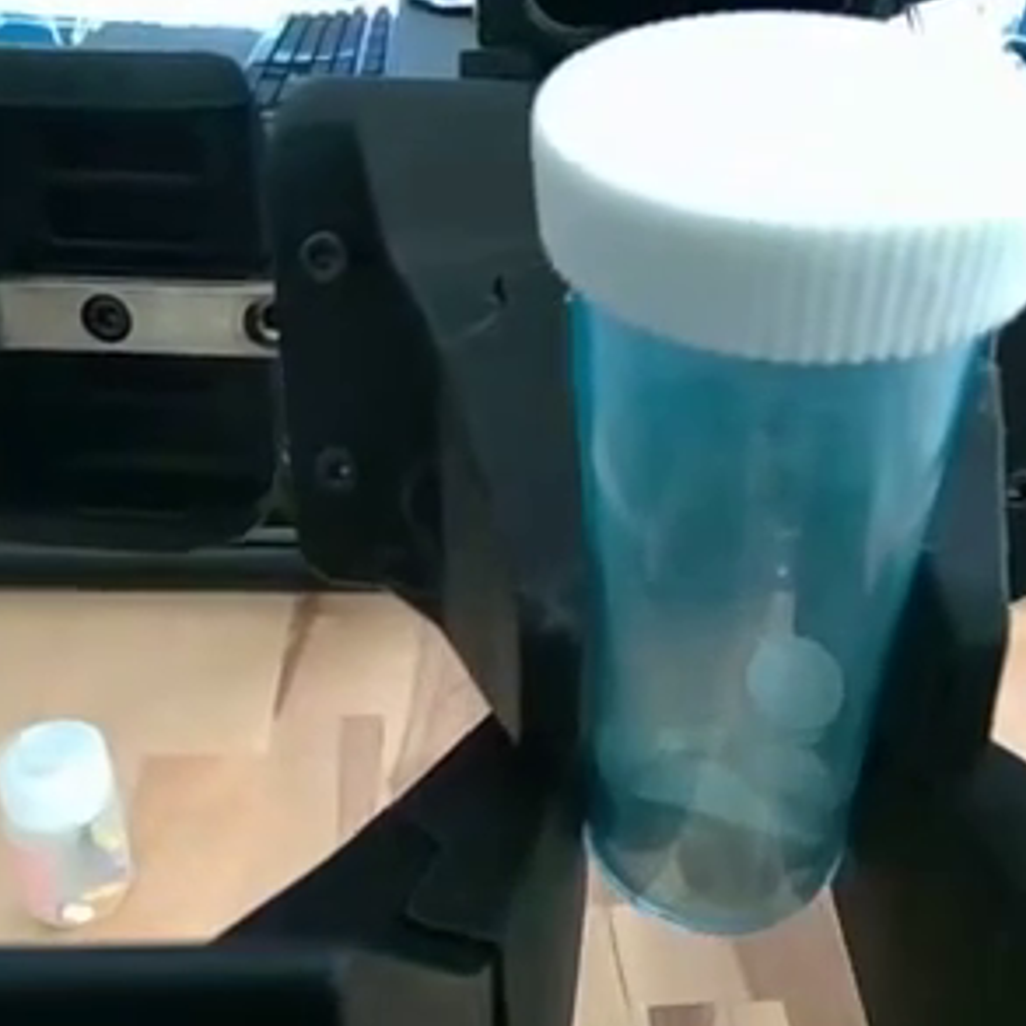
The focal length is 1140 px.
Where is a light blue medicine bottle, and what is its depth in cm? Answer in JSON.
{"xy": [803, 166], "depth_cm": 6.3}
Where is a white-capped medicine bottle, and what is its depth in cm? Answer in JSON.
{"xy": [57, 779], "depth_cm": 33.9}
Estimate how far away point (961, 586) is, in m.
0.083
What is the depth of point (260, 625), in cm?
50.0
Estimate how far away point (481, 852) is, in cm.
6.8
